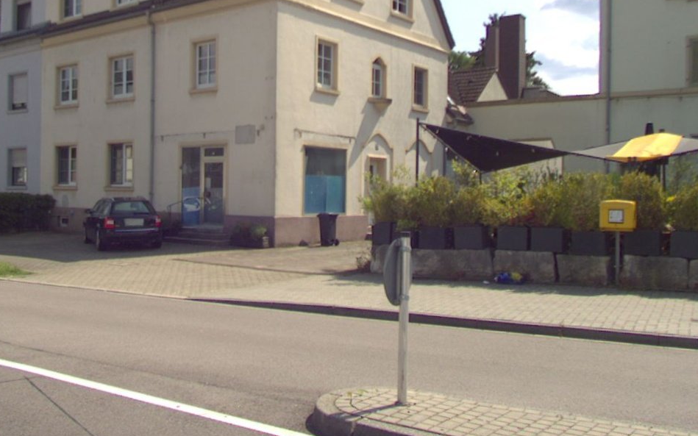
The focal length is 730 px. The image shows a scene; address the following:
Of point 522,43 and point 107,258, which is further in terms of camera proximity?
point 522,43

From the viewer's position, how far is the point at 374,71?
2517 cm

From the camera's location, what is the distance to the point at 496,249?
15.4m

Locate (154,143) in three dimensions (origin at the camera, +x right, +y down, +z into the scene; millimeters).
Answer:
(-6342, -2342, 23281)

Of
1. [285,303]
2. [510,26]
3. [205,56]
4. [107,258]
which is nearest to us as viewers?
[285,303]

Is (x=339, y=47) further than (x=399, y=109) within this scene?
No

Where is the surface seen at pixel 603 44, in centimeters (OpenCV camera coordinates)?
(905, -611, 2768)

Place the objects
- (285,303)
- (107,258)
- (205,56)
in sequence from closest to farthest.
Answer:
(285,303)
(107,258)
(205,56)

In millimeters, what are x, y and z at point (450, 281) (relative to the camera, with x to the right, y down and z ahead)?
(1780, 1109, 13651)

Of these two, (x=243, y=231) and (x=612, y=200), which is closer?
(x=612, y=200)

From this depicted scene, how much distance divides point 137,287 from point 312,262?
5.71 meters

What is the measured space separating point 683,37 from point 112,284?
21598 millimetres

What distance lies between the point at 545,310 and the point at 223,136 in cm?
1344

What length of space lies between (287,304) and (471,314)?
2.55 m

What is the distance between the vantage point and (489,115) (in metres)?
29.9

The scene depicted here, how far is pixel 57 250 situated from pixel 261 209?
605 centimetres

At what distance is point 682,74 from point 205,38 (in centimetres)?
1626

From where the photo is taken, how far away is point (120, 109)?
24292 millimetres

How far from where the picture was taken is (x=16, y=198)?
2561 cm

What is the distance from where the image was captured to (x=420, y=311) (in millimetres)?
10287

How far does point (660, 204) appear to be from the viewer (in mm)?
12698

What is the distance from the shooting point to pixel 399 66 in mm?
25976

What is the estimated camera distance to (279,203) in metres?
20.7
